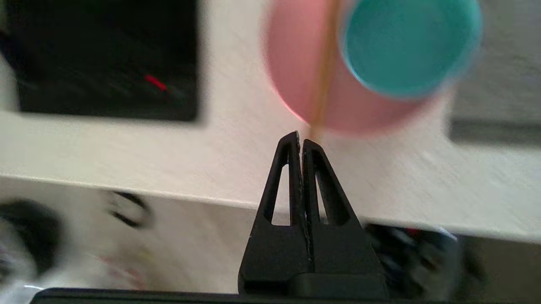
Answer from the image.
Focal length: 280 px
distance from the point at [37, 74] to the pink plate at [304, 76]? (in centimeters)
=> 39.0cm
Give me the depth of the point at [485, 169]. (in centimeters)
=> 30.9cm
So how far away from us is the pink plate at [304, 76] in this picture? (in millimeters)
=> 310mm
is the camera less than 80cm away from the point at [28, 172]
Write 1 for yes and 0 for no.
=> 1
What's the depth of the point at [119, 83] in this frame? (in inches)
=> 14.6in
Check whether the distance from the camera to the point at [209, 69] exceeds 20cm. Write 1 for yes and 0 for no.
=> 1
